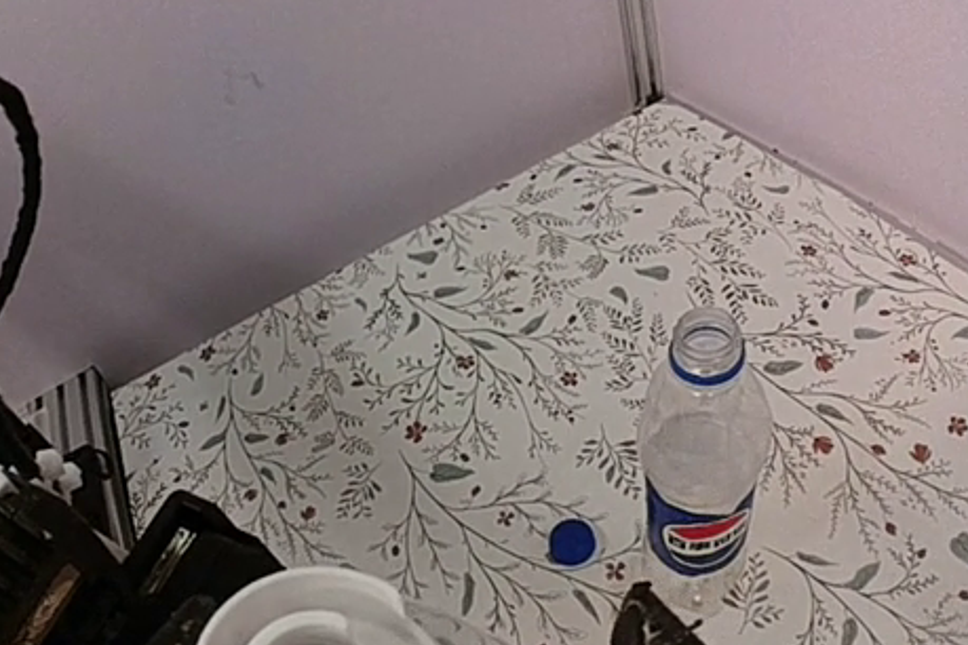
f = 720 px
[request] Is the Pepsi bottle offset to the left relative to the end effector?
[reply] No.
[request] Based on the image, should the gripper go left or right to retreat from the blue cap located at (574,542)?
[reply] Left.
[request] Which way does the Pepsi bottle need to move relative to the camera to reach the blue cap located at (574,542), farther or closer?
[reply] Farther.
